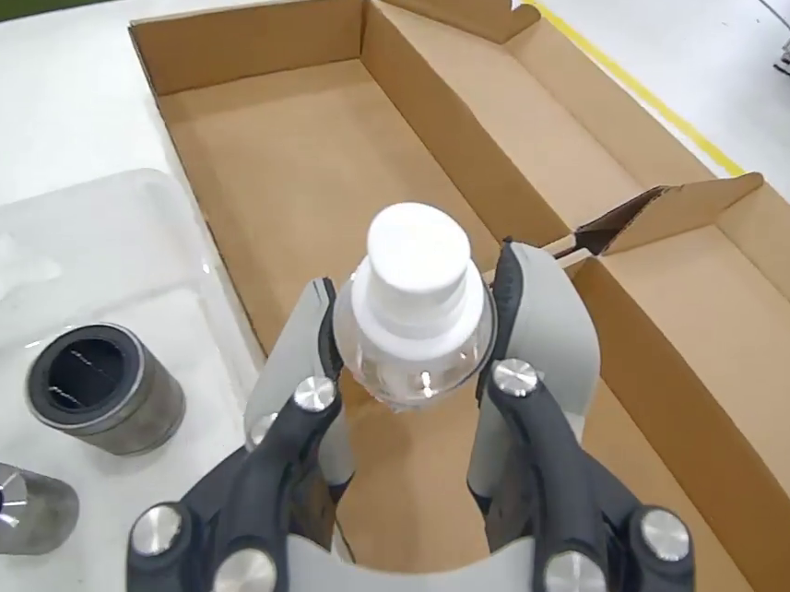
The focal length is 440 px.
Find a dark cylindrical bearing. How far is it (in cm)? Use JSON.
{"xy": [95, 384], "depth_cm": 22.2}
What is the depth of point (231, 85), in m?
0.408
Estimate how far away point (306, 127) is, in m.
0.394
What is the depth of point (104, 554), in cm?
21.8
